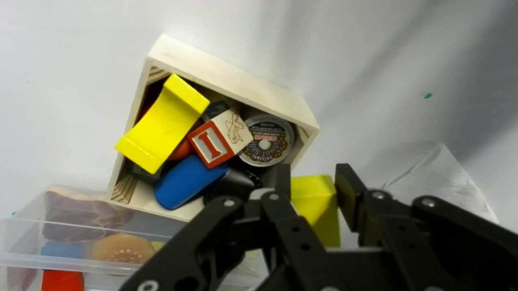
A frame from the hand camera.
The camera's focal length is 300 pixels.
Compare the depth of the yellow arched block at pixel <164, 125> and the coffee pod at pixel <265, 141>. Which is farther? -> The coffee pod is more distant.
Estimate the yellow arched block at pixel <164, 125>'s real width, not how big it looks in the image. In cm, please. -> The yellow arched block at pixel <164, 125>: about 3.0 centimeters.
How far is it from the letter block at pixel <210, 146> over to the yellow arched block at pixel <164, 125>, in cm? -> Best guess: 3.5 centimeters.
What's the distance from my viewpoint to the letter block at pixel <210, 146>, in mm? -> That's 217 millimeters.
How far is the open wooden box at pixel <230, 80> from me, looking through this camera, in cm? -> Roughly 21.9 centimeters.
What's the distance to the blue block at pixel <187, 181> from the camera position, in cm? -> Its depth is about 23.8 centimeters.
